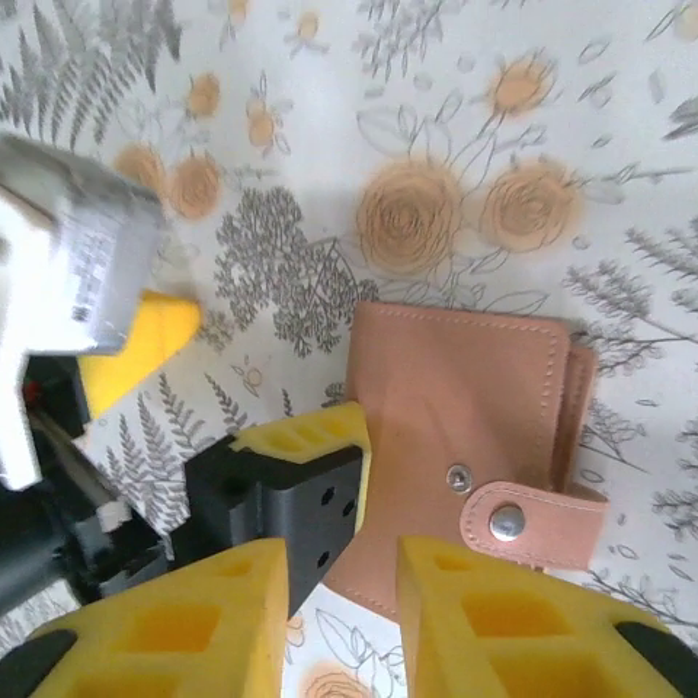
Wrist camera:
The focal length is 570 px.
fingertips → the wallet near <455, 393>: 9.7cm
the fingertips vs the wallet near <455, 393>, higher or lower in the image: lower
